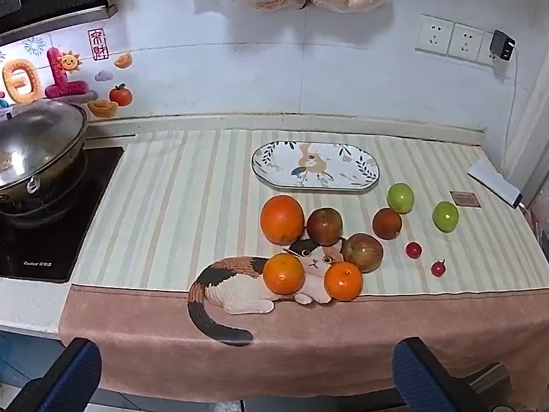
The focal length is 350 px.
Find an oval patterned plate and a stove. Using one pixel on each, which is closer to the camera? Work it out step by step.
Oval patterned plate: at (322, 165), depth ~ 76.5 cm
Stove: at (40, 248), depth ~ 62.9 cm
Comparison: 62.9 < 76.5
Answer: stove
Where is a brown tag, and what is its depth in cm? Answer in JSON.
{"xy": [462, 197], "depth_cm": 70.9}
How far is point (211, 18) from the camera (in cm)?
65.7
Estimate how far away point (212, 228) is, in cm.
65.8
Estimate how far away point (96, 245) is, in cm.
63.8
